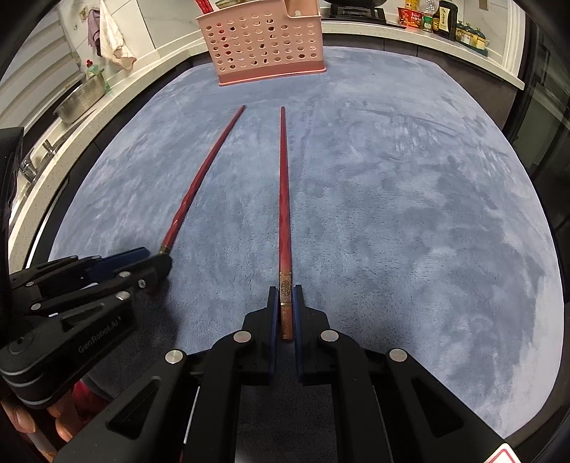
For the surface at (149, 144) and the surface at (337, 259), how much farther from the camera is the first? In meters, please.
0.117 m.
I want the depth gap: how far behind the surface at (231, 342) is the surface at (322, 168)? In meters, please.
0.104 m.
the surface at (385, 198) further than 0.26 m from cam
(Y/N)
N.
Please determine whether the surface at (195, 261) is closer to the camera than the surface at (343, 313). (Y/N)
N.
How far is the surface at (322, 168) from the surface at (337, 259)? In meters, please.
0.079 m.
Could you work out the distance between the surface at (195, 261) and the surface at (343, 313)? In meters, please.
0.106 m.
